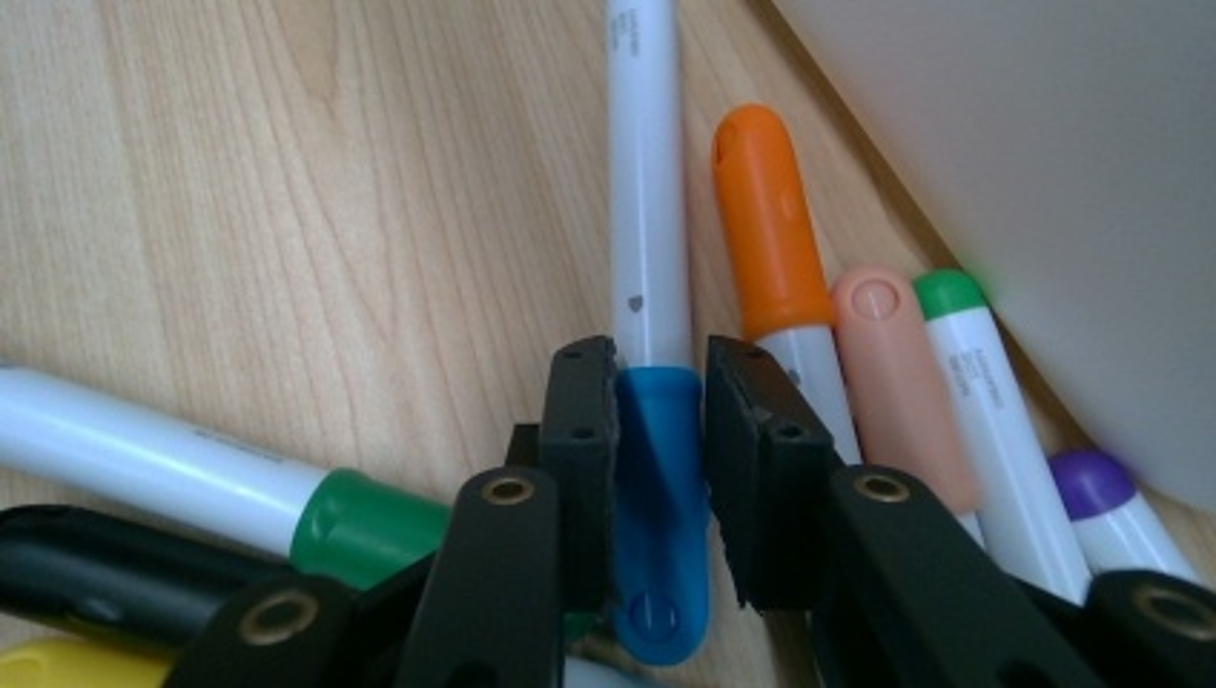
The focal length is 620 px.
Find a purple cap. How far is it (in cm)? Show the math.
Position in the image: (1096, 485)
Opposite edges: (1060, 495), (1119, 466)
Apparent size = sqrt((1119 - 1060)**2 + (495 - 466)**2) = 66 px
Physical size ~ 1.2 cm
Distance = focal length * physical size / apparent size = 620 * 1.2 / 66 = 11.3 cm
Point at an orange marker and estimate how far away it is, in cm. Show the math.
Position in the image: (772, 245)
Opposite edges: (739, 296), (823, 279)
Apparent size = sqrt((823 - 739)**2 + (296 - 279)**2) = 86 px
Physical size ~ 1.5 cm
Distance = focal length * physical size / apparent size = 620 * 1.5 / 86 = 10.8 cm
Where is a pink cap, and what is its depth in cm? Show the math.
Position in the image: (899, 379)
Opposite edges: (853, 413), (946, 383)
Apparent size = sqrt((946 - 853)**2 + (413 - 383)**2) = 98 px
Physical size ~ 1.7 cm
Distance = focal length * physical size / apparent size = 620 * 1.7 / 98 = 10.8 cm
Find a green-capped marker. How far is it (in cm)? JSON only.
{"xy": [973, 388], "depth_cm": 11.3}
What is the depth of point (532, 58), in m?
0.14
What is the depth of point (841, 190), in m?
0.14
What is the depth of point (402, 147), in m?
0.13
